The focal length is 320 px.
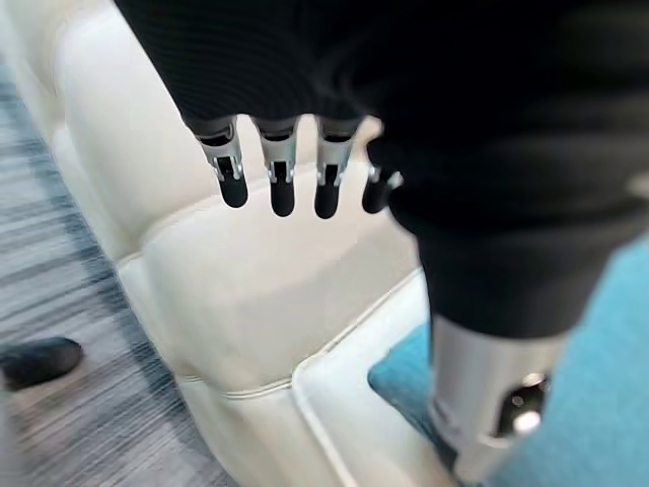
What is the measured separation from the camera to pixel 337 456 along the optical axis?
0.891 feet

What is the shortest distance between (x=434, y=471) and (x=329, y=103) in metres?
0.241

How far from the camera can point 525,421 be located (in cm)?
7.2

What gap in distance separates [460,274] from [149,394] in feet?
2.138

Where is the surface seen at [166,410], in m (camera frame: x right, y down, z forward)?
(-0.295, 0.266, 0.571)

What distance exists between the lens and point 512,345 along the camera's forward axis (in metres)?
0.063

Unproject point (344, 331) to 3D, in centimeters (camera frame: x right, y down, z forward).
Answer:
(1.3, 6.9, 31.2)

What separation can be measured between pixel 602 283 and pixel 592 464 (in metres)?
0.170

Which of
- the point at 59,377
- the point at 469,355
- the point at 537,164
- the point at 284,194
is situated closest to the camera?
the point at 537,164

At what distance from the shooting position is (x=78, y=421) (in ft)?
1.630

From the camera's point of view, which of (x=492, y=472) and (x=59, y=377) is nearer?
(x=492, y=472)

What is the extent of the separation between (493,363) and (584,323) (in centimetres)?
26.8

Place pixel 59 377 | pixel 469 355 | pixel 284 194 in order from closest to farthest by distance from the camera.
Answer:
pixel 469 355, pixel 284 194, pixel 59 377

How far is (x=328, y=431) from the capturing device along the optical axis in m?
0.279

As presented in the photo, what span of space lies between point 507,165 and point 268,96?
59 mm

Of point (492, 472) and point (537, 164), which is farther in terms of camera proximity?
point (492, 472)

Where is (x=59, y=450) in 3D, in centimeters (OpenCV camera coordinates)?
(-40.9, 28.5, 47.4)

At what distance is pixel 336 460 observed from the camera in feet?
0.893

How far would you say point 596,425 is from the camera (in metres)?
0.208

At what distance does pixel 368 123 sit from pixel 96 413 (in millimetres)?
602

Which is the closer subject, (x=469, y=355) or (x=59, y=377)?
(x=469, y=355)

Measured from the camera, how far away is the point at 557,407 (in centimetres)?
22.2

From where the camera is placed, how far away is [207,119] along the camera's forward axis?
0.304ft
